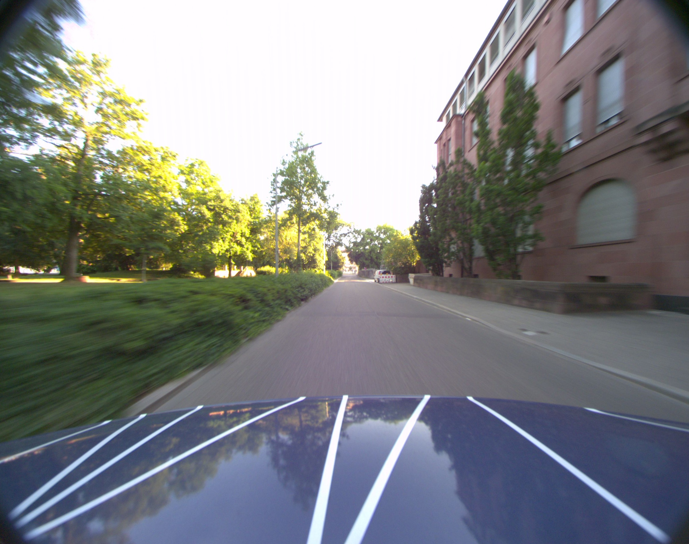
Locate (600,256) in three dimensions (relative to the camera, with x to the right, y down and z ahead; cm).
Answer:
(987, -71, 938)

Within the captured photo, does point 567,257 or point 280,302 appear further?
point 567,257

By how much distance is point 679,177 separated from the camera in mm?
7184

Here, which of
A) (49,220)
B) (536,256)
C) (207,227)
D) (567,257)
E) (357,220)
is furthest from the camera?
(357,220)

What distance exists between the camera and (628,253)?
8435 millimetres

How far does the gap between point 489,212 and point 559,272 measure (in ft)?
14.4

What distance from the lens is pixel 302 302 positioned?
40.0 feet

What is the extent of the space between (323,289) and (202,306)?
51.2ft

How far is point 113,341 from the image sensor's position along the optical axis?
321cm

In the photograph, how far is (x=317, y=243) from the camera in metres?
50.7

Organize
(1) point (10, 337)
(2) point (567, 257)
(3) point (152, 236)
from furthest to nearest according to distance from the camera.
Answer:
(3) point (152, 236) → (2) point (567, 257) → (1) point (10, 337)

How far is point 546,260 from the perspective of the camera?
11913 millimetres

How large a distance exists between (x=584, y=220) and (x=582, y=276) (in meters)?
2.39

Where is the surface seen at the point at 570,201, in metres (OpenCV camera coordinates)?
(9.96, -3.27, 10.74)

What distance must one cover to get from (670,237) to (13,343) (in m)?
14.6

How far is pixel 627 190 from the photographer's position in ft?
28.6

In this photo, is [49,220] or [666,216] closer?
[666,216]

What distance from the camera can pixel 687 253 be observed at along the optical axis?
700 cm

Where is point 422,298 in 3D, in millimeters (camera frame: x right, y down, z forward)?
(4612, 1442, 14520)

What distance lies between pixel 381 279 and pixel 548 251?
22.2m

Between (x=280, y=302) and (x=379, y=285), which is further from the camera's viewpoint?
(x=379, y=285)

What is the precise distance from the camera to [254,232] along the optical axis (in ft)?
122

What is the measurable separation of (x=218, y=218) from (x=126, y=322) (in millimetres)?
33157
